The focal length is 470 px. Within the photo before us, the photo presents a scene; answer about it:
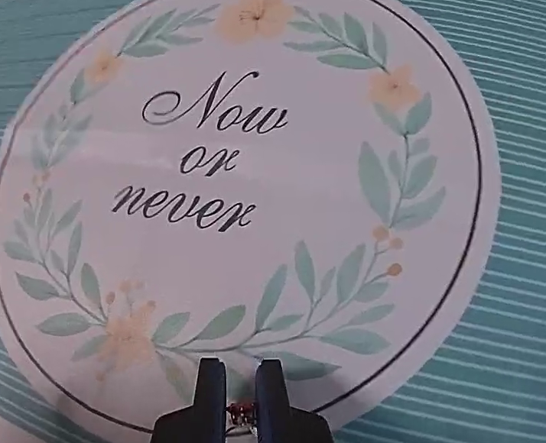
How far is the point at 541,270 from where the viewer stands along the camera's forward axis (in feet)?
0.42

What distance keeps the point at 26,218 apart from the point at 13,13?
15.7 cm

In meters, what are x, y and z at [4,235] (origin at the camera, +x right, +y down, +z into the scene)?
(-0.112, 0.004, 0.173)

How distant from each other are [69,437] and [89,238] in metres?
0.07

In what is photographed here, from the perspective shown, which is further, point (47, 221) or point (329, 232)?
point (47, 221)

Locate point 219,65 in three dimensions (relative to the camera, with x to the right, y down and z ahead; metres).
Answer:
(-0.021, -0.063, 0.181)

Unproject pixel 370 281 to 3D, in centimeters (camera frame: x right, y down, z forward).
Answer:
(2.9, 1.8, 13.8)

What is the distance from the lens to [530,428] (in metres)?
0.11

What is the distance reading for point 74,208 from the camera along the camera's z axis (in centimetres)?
17.0

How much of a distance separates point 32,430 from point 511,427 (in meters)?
0.16

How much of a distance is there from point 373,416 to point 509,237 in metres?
0.07

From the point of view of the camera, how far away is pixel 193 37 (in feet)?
0.62

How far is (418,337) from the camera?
5.08 inches

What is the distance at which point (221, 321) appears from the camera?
142mm

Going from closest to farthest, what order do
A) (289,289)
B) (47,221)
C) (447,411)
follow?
(447,411), (289,289), (47,221)

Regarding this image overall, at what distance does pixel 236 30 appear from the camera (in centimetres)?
18.7

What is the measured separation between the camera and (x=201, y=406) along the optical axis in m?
0.10

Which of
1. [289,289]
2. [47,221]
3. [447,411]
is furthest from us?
[47,221]

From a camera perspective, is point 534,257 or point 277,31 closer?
point 534,257

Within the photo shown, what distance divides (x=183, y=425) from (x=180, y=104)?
0.13 meters

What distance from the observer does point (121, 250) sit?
0.520 feet

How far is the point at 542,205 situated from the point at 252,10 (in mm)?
139
